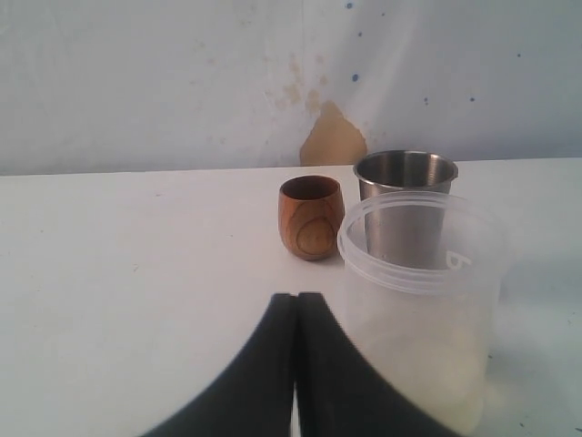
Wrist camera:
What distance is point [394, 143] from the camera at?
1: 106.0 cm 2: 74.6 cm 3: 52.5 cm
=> 2: 74.6 cm
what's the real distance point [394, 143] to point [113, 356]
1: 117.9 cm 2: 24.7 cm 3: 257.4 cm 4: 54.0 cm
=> 4: 54.0 cm
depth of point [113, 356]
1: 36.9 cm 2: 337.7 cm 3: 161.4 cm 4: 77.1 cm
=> 1: 36.9 cm
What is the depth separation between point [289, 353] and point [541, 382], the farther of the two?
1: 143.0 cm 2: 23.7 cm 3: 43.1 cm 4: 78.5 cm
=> 2: 23.7 cm
